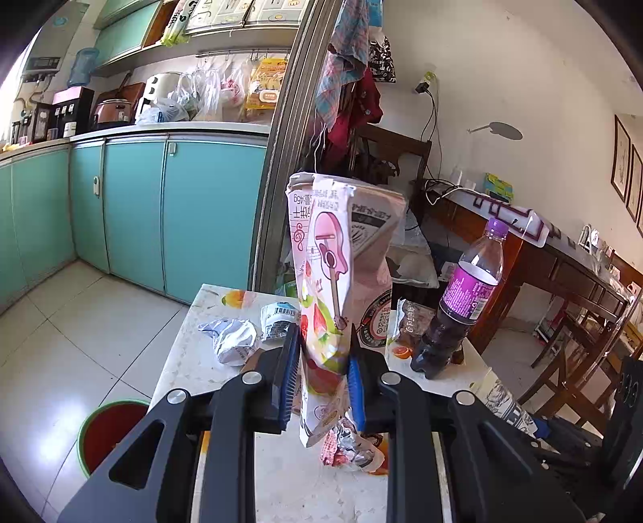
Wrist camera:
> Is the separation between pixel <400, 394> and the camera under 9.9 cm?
yes
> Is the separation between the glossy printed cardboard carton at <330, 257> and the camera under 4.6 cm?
no
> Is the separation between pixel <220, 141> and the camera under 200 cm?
yes
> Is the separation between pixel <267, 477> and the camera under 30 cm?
yes
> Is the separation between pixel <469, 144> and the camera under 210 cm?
yes
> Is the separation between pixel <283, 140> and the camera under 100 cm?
yes
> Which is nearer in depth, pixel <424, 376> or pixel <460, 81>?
pixel <424, 376>
